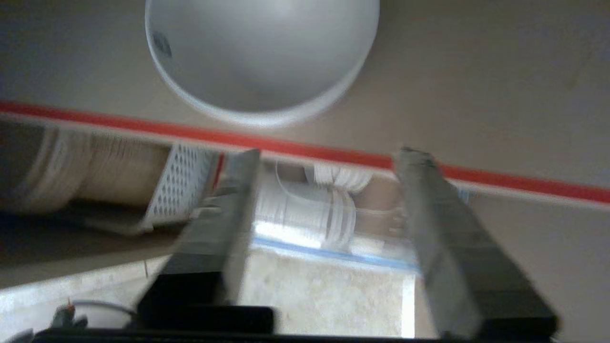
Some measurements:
**Question:** I'd like the distance from the camera to pixel (490, 121). Answer in millimeters. Digits only.
**Answer:** 201

**Question:** At what distance from the camera does pixel (462, 159) appear? Answer in millimeters. Digits only.
**Answer:** 197

**Question:** Measure how far pixel (525, 252) and pixel (25, 41) are from each other. Answer in millimeters. Digits only.
**Answer:** 454

